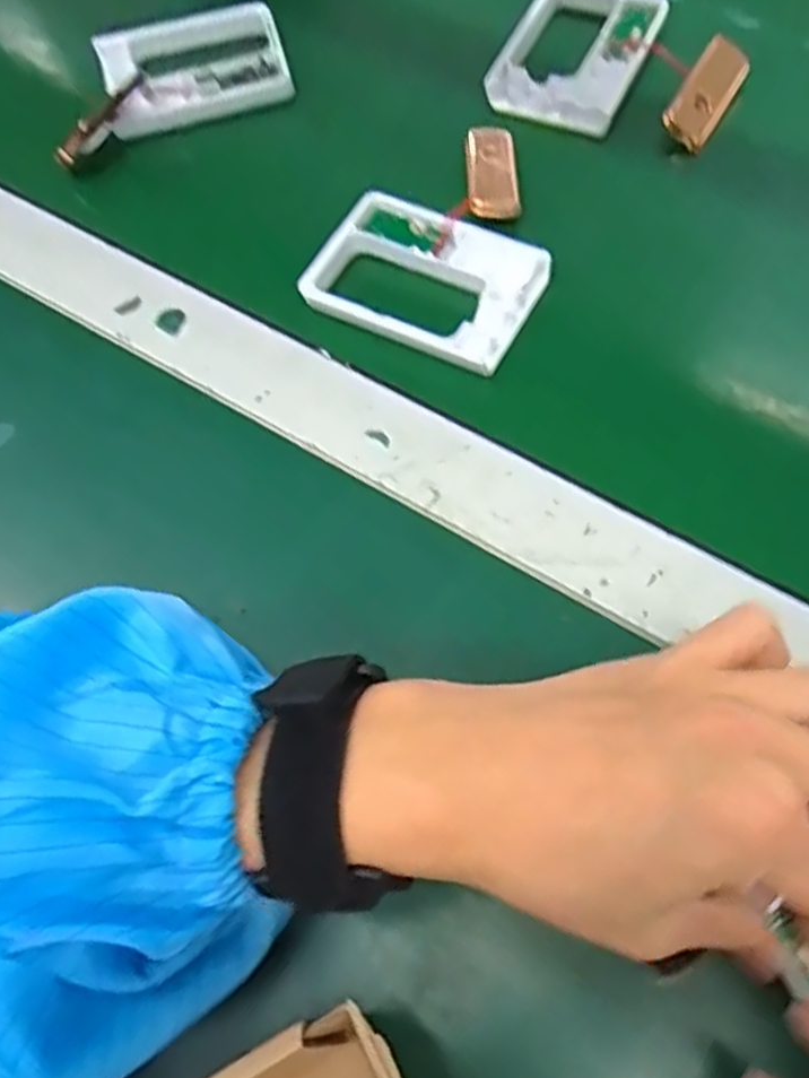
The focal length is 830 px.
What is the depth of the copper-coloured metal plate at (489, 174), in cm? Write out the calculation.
Edges: (491, 126), (494, 222)
Actual size ≈ 4.5 cm
Apparent size = √((494 - 491)² + (222 - 126)²) = 96 px
Depth = focal length · actual size / apparent size = 830 · 4.5 / 96 = 38.9 cm
